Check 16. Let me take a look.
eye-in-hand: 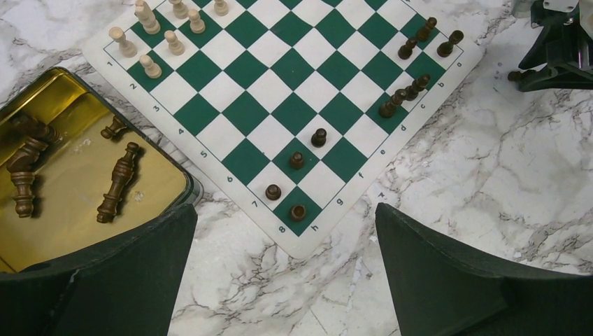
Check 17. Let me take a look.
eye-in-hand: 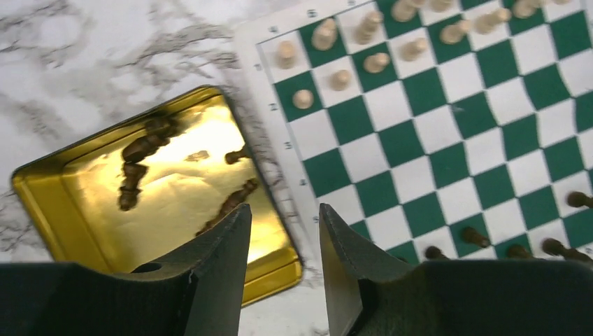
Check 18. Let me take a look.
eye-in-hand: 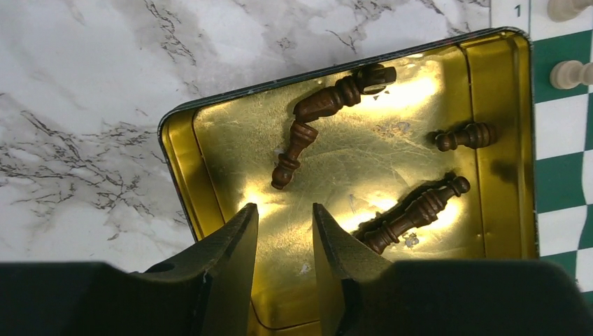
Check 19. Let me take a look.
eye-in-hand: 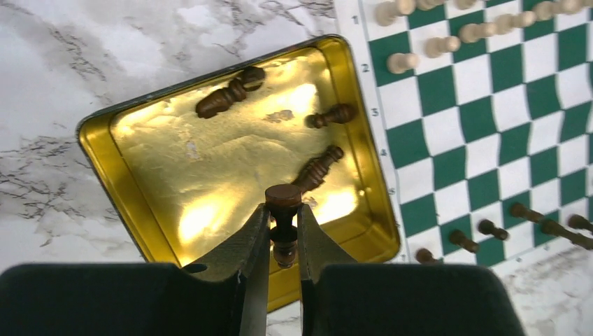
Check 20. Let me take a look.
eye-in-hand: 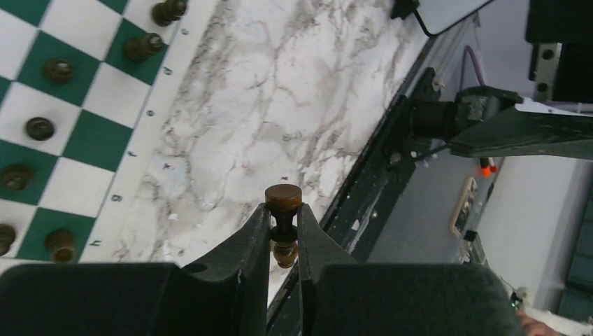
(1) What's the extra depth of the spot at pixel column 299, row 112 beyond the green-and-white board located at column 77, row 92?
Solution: ~14.6 centimeters
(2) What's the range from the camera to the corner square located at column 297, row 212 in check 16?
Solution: ~30.1 centimeters
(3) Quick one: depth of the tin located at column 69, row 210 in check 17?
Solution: ~26.3 centimeters
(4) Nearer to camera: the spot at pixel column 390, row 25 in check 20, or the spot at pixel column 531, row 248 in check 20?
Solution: The spot at pixel column 390, row 25 in check 20
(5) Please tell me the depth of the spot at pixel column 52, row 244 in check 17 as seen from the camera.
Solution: ~22.7 centimeters
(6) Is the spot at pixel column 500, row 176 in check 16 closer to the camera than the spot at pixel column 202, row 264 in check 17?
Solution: Nope
